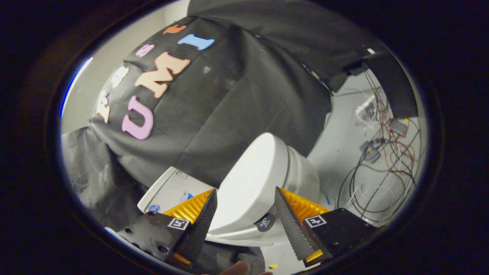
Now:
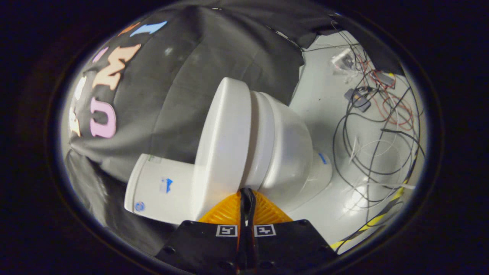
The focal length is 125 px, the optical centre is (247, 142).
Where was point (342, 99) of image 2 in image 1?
[356, 151]
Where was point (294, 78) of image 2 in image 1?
[320, 126]
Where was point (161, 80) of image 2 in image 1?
[203, 105]
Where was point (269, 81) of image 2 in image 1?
[296, 129]
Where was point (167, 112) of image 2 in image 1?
[203, 137]
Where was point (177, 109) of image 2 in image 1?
[212, 136]
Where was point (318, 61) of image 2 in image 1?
[344, 109]
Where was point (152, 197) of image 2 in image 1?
[169, 204]
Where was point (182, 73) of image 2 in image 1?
[224, 105]
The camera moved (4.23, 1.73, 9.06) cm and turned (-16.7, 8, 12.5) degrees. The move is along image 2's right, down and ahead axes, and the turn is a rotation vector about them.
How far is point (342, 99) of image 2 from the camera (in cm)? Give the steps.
In image 1: (356, 151)
Lens distortion: too large to triangulate
Depth by eye ≈ 39.5 cm
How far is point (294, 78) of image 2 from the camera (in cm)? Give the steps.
In image 1: (320, 126)
Lens distortion: too large to triangulate
Depth by eye ≈ 71.5 cm
